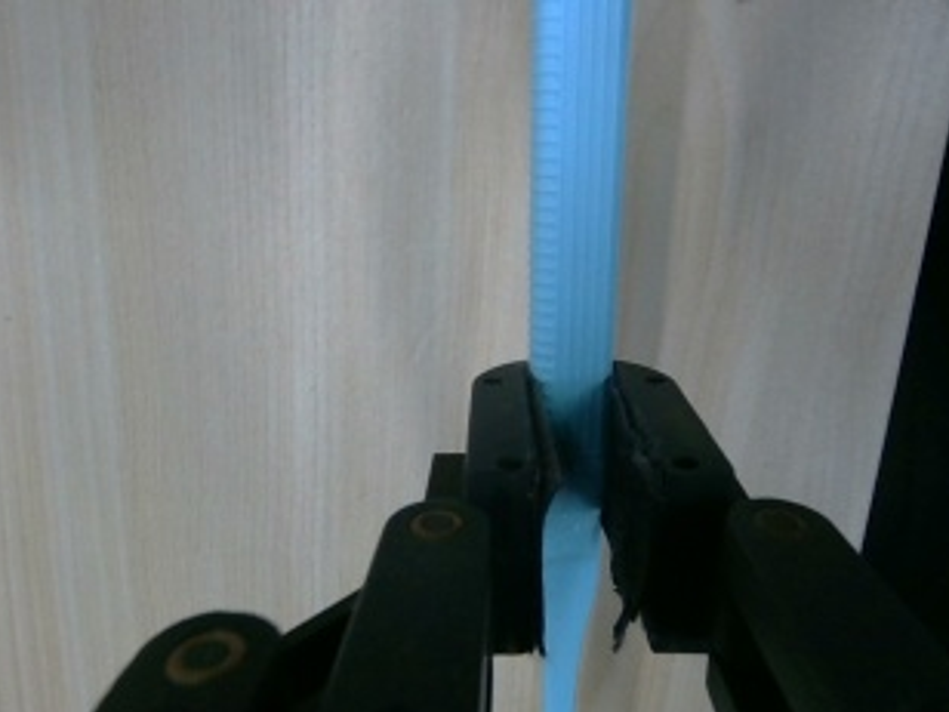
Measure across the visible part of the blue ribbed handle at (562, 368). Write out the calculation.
True size ≈ 1.0 cm
Edges: (530, 368), (607, 370)
Apparent size = √((607 − 530)² + (370 − 368)²) = 77 px
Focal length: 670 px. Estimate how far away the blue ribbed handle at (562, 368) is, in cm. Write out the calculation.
Distance from the camera = focal length × true size / apparent size = 670 × 1.0 / 77 = 8.7 cm
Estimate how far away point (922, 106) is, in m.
0.15
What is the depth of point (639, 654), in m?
0.18
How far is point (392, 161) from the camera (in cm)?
15.3
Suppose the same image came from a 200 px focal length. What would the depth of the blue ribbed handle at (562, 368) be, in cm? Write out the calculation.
Distance from the camera = focal length × true size / apparent size = 200 × 1.0 / 77 = 2.6 cm
